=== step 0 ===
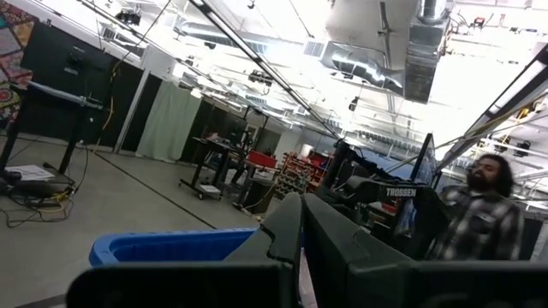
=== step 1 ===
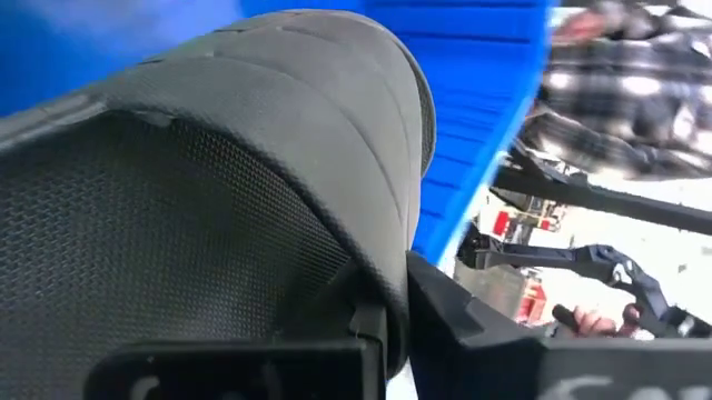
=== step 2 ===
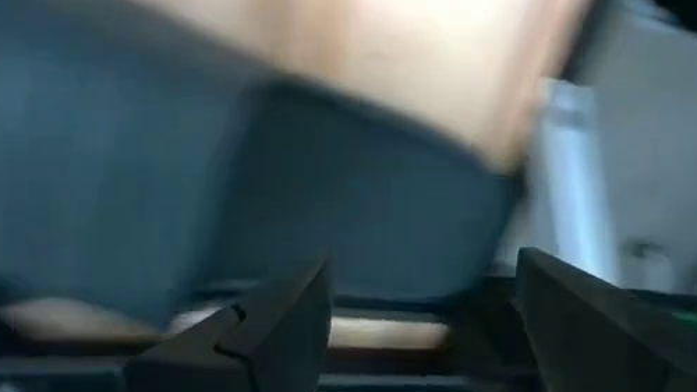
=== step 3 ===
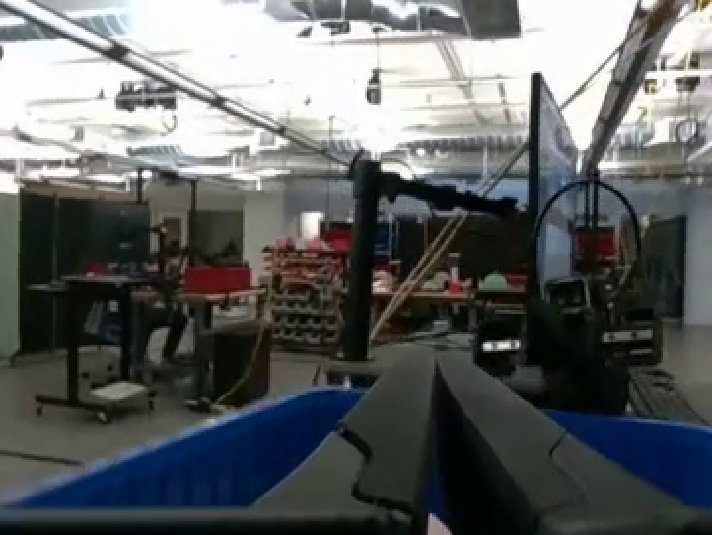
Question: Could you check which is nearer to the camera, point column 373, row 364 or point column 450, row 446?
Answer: point column 450, row 446

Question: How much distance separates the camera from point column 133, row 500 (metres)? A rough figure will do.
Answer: ~0.5 metres

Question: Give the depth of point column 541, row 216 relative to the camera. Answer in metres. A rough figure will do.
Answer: ~1.1 metres

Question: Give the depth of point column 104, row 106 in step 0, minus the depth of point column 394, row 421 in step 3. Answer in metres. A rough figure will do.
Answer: 3.1 metres

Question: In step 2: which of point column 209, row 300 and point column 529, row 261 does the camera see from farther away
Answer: point column 209, row 300

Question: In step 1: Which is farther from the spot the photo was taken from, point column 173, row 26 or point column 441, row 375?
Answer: point column 173, row 26

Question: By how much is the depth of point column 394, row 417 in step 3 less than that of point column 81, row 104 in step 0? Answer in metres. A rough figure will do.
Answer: 2.9 metres

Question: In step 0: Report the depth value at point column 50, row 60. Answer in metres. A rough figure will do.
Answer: ~2.7 metres

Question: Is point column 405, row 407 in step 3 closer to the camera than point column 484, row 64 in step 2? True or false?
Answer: true

